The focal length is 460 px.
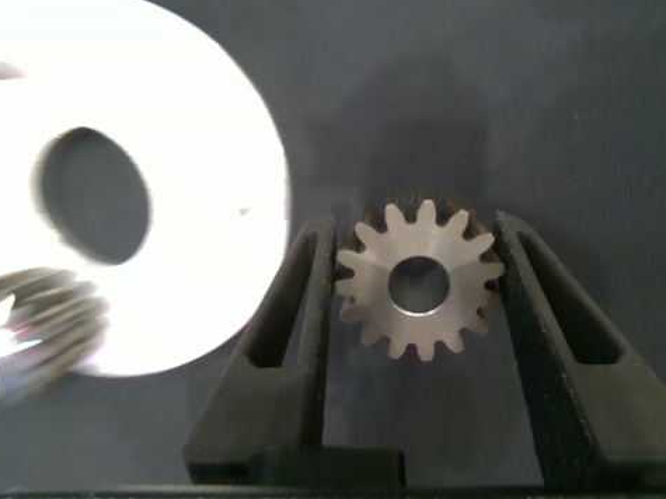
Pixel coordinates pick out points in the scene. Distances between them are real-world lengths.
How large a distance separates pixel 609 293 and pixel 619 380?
0.10 meters

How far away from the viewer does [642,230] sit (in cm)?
14.3

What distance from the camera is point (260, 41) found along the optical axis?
0.490ft

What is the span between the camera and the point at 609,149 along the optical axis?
139 mm

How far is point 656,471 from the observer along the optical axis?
2.30 inches

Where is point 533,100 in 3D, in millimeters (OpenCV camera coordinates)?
(64, -48, 139)

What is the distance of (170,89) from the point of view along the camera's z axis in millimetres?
152

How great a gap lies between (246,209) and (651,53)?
137 millimetres

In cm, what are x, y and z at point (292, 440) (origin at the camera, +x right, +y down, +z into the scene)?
(-0.6, 2.7, 6.5)

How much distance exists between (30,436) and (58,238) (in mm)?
96

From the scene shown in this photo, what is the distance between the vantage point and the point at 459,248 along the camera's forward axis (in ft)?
0.34

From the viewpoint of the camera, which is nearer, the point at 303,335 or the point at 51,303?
the point at 303,335

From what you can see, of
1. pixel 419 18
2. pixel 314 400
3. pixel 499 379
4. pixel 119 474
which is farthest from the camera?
pixel 119 474

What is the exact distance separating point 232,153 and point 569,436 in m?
0.13

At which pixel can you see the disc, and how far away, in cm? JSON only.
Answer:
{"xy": [209, 178], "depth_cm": 15.8}

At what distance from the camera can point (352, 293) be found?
0.361 ft

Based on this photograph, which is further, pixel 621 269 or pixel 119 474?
pixel 119 474

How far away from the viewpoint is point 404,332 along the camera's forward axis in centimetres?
11.1
